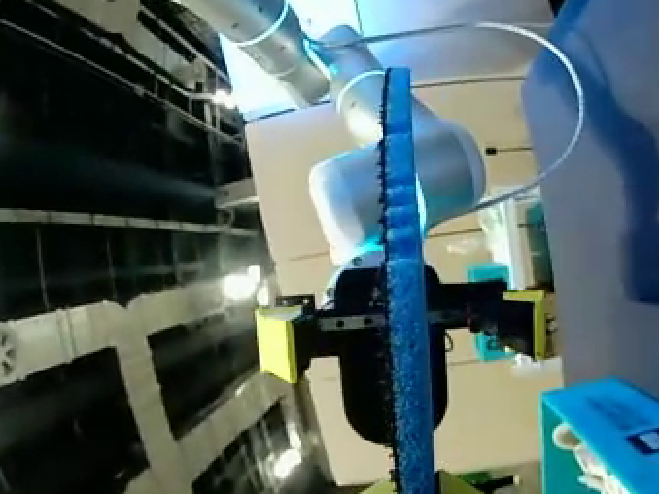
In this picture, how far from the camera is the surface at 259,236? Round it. around 7.4 m
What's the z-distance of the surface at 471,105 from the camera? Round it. around 2.0 m
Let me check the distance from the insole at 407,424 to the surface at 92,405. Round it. around 5.0 m
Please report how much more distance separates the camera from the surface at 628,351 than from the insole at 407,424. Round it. around 0.4 m
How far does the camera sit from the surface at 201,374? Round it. around 5.7 m
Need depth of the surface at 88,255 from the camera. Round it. around 4.4 m
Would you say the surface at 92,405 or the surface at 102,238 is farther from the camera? the surface at 102,238
